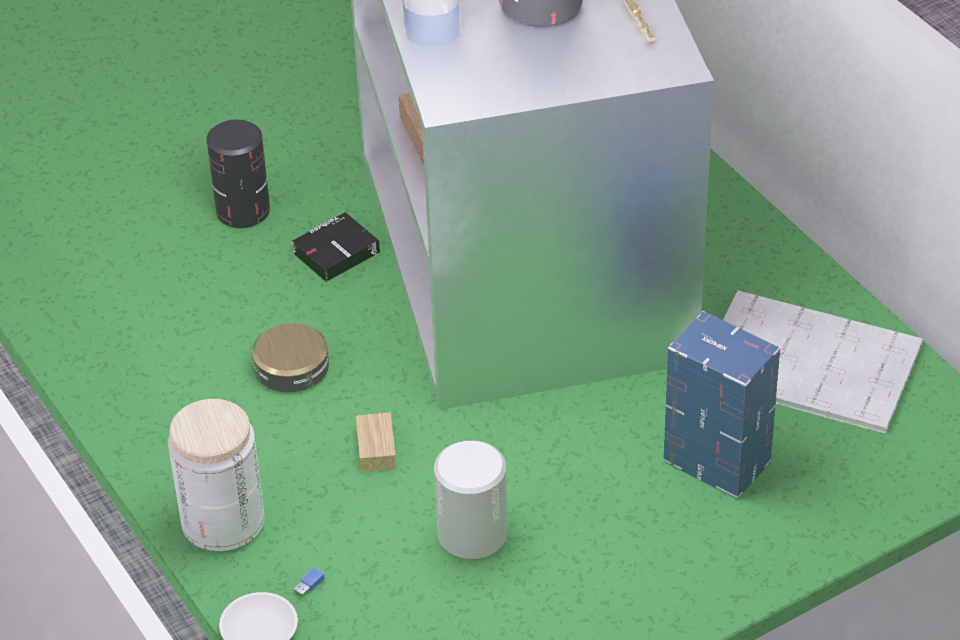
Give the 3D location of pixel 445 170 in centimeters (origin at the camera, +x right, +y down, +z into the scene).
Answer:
(-3.5, -15.2, 247.9)

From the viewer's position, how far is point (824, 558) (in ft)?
8.36

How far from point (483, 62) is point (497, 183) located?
4.94 inches

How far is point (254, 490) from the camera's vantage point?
2.54m

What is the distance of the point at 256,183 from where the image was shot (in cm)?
290.1

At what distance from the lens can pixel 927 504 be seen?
2.60 m

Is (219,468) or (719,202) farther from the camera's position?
(719,202)

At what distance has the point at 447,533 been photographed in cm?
254.0

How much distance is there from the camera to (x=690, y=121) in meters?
2.51

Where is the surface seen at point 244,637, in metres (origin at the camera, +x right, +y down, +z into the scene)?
(-0.240, 0.323, 2.485)

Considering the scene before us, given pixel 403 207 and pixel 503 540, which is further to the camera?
pixel 403 207

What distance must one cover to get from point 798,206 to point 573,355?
1.477 ft

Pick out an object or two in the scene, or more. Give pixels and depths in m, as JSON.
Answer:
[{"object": "book", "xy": [830, 360], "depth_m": 2.743}, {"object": "box", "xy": [335, 246], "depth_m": 2.884}]

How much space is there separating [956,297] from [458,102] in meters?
0.67

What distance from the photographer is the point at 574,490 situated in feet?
8.61

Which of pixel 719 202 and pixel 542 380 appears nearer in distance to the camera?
pixel 542 380

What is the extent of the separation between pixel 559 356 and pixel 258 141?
463 mm

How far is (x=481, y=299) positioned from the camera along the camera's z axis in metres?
2.61
